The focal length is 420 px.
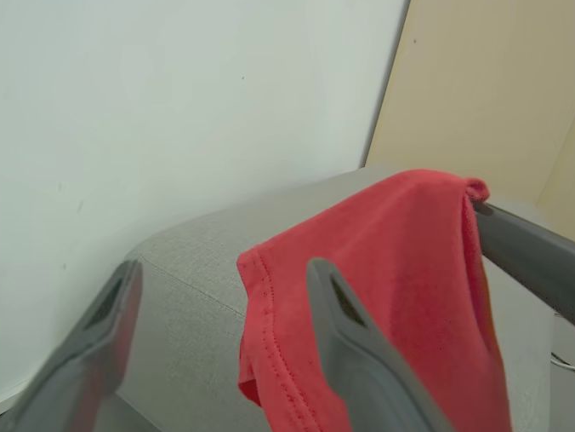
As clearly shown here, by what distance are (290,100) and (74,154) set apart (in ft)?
2.096

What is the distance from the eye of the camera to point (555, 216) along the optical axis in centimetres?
111.5

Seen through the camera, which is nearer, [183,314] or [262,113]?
[183,314]

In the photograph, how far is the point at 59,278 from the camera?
0.591 m

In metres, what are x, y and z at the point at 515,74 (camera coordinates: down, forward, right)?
(-0.332, 1.103, 0.538)

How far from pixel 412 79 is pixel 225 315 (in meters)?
0.982

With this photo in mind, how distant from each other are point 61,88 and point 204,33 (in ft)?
0.998

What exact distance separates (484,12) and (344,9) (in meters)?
0.331

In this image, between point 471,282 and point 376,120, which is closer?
point 471,282

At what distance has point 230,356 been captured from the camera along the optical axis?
17.42 inches

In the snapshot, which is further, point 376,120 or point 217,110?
point 376,120

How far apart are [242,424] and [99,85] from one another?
48.6 centimetres

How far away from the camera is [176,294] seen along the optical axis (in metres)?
0.495

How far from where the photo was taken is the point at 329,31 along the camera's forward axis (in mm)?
1156

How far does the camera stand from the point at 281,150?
3.711ft

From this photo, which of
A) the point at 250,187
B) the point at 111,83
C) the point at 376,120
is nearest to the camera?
the point at 111,83

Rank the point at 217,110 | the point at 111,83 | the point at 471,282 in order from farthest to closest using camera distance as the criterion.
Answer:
1. the point at 217,110
2. the point at 111,83
3. the point at 471,282

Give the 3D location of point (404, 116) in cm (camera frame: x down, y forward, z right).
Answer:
(-27.4, 125.6, 32.1)

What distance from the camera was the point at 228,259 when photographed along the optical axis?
55.2cm

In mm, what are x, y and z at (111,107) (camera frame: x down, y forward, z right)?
(-161, 599, -260)

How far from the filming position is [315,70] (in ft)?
3.770

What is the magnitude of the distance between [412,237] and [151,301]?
0.400 m

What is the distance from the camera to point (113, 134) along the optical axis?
615 mm
